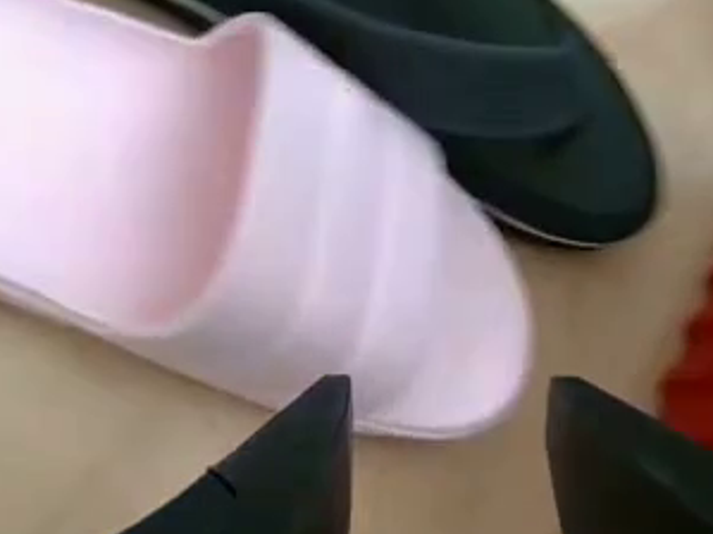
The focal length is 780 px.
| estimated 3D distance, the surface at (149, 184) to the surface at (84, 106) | 3.0 centimetres |
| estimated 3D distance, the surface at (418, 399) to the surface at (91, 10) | 15.2 centimetres |
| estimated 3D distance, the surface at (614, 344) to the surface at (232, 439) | 16.9 centimetres |
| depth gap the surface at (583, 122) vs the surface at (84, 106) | 8.8 centimetres |
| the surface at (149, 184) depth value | 22.1 centimetres |
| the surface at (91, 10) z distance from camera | 22.7 centimetres |
